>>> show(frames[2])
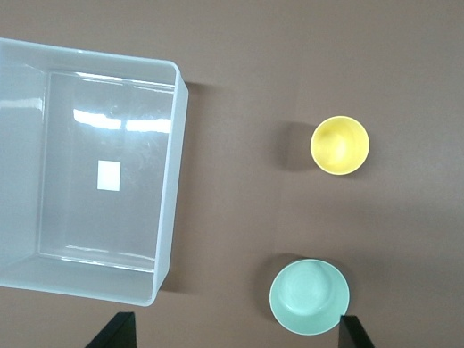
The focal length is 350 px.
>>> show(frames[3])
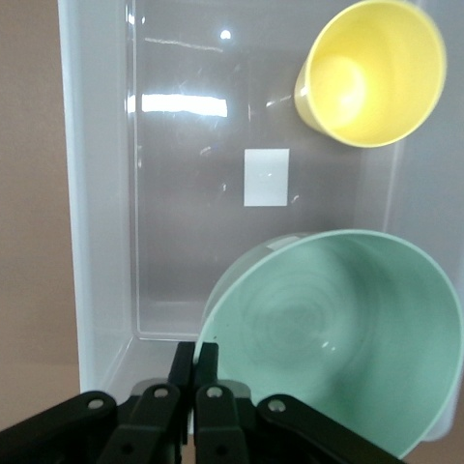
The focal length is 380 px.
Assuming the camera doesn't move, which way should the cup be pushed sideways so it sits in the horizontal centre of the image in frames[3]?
Left
